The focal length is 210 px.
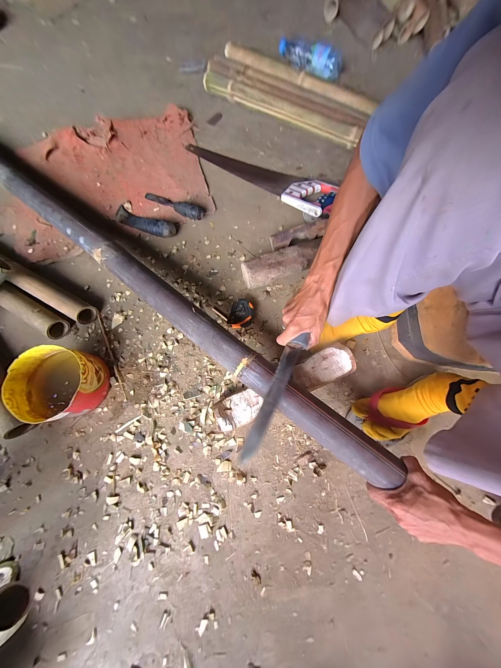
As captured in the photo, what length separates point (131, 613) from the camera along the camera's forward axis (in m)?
0.39

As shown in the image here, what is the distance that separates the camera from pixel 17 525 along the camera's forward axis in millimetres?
429

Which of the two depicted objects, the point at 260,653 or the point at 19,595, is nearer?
the point at 19,595

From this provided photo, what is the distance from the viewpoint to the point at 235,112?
2.309 feet

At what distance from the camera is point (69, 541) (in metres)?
0.42

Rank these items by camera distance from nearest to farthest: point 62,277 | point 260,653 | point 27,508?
point 260,653
point 27,508
point 62,277

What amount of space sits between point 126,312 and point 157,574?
0.55m

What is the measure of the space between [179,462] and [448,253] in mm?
549

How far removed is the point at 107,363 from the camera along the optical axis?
0.52 metres

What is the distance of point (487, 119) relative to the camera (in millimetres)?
122

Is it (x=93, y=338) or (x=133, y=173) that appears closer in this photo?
(x=93, y=338)

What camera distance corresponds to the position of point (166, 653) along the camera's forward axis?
371 millimetres

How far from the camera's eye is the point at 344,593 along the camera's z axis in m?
0.40

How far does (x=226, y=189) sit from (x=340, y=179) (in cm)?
33.3

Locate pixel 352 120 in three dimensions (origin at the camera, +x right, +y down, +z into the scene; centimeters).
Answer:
(28.8, -60.4, 60.6)

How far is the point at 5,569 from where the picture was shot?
40.3cm

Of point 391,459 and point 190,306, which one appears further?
point 190,306

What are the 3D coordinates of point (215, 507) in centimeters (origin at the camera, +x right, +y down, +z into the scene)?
(-7.0, 35.1, 43.6)

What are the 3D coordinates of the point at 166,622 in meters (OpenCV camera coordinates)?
(-0.149, 0.514, 0.383)

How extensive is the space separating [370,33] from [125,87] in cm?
85.9

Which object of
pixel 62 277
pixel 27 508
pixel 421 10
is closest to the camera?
pixel 27 508

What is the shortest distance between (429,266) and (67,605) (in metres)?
0.79

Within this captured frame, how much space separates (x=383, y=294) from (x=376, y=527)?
463 millimetres
